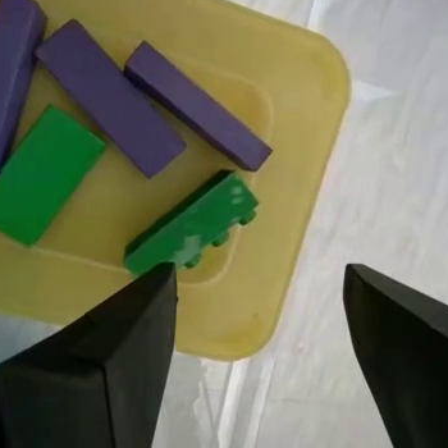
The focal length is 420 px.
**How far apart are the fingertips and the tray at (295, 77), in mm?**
150

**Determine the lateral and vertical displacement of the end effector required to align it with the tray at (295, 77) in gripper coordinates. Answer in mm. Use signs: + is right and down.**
29, -48

